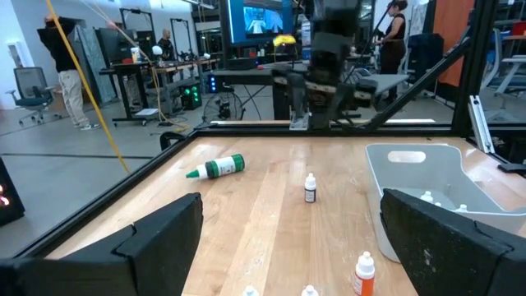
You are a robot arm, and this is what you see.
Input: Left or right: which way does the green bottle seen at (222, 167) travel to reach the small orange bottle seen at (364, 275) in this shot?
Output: right
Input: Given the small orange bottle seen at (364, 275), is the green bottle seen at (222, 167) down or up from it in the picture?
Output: up
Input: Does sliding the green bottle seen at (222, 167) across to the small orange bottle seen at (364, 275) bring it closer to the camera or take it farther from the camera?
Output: closer
